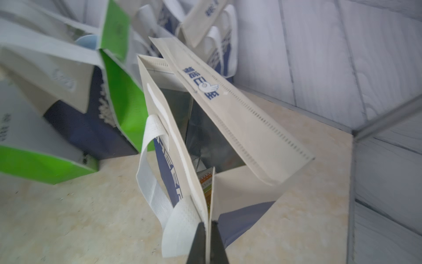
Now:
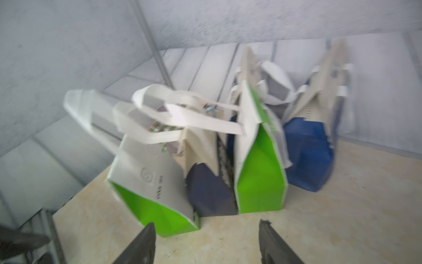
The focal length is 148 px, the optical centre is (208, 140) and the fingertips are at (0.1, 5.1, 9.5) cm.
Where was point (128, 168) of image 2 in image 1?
out of view
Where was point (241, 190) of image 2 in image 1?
[126, 129]
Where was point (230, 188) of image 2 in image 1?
[116, 127]
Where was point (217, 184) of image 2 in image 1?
[98, 124]
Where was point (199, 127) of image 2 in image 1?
[31, 49]
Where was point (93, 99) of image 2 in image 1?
out of view
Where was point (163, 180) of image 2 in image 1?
[11, 119]
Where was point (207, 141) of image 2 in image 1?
[60, 72]
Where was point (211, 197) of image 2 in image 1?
[99, 138]
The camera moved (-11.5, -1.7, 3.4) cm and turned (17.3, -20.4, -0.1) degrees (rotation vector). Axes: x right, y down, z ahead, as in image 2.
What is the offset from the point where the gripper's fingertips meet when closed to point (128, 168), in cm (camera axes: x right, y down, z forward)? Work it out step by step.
Same point in image 1: out of view, so can't triangulate
Depth by eye ≈ 21.8 cm
Right of the camera ≈ -11.8 cm
Down from the camera ≈ 3.9 cm
Offset = (right, down, depth) − fingertips = (-11.8, 3.9, 21.8) − (0.1, 5.1, 9.5) = (-11.9, -1.2, 12.3) cm
Between the fingers? no
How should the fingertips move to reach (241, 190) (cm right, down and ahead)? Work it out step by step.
Same point in image 1: (126, 129)
Lens distortion: small
Without the rotation = (126, 129) rotated by (-17.3, 20.4, 0.1) degrees = (185, 173)
Disparity in x = 185 − 241 = -56 px
Pixels from centre = 185 − 208 = -23 px
Depth = (focal length × move right − pixels from centre × move ahead) ÷ disparity = (148 × (-11.5) − (-23) × 3.4) ÷ (-56) = (-1702 − (-78.2)) ÷ (-56) = -1623.8 ÷ (-56) = 29.0 cm
Right of the camera ≈ 6.4 cm
Down from the camera ≈ 9.1 cm
Offset = (right, down, depth) − fingertips = (6.4, 9.1, 29.0) − (0.1, 5.1, 9.5) = (6.3, 4.0, 19.5) cm
Between the fingers? no
